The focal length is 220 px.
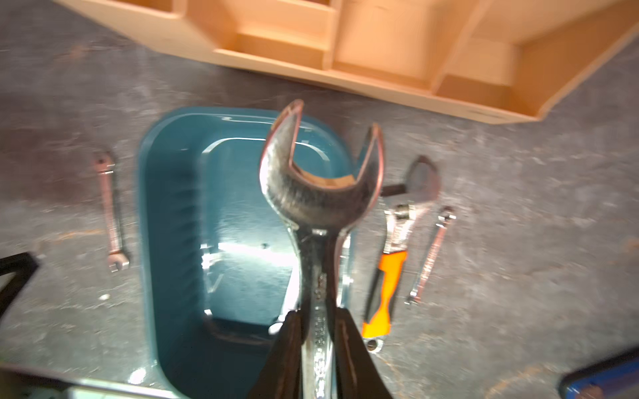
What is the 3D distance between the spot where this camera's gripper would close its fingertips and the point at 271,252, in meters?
0.156

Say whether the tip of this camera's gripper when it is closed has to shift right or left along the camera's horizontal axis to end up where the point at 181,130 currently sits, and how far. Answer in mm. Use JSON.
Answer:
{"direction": "left", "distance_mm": 106}

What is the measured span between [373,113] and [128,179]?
0.262 meters

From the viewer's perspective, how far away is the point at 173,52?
0.195 metres

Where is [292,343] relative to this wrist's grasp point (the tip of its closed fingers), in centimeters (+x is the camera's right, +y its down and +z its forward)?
(-0.8, -0.8, -2.5)

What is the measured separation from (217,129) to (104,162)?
13.5 centimetres

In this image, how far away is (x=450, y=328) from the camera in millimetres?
258

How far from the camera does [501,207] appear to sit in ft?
0.755

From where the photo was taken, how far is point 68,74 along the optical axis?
0.220 metres

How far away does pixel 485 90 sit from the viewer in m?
0.198

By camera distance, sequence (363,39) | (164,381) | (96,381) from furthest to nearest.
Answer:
(96,381)
(164,381)
(363,39)

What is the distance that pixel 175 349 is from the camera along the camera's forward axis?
0.216m

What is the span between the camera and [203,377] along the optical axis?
22.1 cm

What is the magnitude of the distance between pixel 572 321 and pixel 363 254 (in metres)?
0.249

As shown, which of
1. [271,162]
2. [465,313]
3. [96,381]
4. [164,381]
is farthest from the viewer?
[96,381]

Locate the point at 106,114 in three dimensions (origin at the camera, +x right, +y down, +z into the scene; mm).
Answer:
(-211, -78, 226)

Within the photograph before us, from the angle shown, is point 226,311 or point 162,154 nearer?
point 162,154

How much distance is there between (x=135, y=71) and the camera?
21.7 centimetres

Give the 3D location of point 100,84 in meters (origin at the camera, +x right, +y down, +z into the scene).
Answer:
(-0.213, -0.103, 0.221)

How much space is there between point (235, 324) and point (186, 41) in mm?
261

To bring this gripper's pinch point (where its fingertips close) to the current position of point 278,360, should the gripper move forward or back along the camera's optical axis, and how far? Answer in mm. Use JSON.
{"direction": "back", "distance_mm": 30}

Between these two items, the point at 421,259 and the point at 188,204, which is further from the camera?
the point at 421,259

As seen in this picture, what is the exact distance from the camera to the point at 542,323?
25.4cm

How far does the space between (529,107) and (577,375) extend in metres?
0.307

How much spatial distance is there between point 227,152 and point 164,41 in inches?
3.61

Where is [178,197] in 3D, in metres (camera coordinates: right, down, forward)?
(-0.125, 0.000, 0.204)
